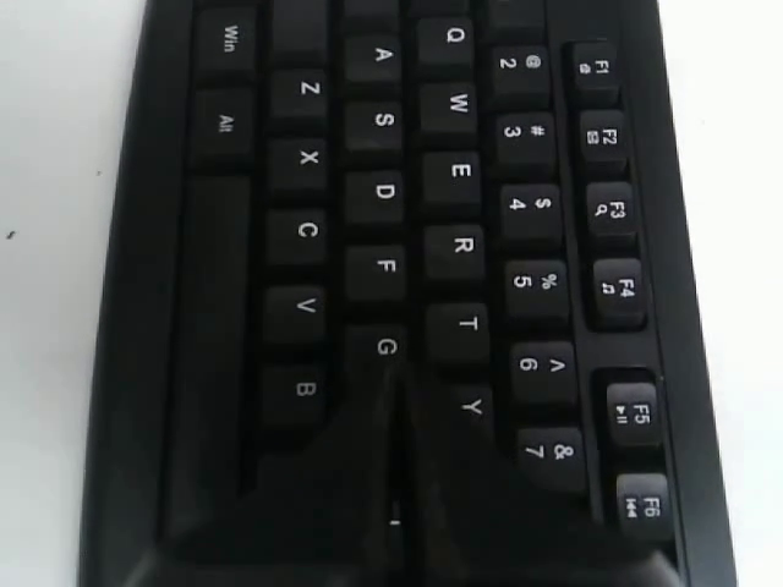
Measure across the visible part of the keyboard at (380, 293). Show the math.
True span: about 14.4 cm
Opposite edges: (104, 293), (694, 293)
Apparent span = 694 - 104 = 590 px
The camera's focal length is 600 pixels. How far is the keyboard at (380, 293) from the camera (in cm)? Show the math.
Distance from the camera = focal length * true span / apparent span = 600 * 14.4 / 590 = 14.6 cm
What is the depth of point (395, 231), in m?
0.149
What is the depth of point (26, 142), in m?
0.176
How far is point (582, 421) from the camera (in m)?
0.137
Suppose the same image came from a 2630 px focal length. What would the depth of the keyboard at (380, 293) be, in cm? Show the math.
Distance from the camera = focal length * true span / apparent span = 2630 * 14.4 / 590 = 64.2 cm
